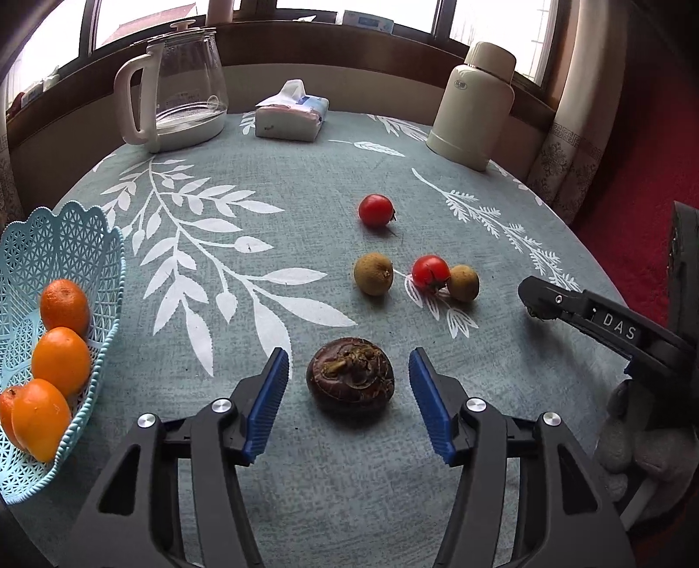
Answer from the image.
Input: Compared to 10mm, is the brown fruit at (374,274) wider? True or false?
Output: true
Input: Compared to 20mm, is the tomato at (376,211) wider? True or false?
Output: true
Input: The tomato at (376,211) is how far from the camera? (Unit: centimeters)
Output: Around 21.7cm.
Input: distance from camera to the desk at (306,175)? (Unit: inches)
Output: Estimated at 10.4in.
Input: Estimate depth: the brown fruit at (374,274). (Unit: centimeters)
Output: The camera is 16.5cm from the brown fruit at (374,274).
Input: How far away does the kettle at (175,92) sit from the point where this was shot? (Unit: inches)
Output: Somewhere near 10.0in.
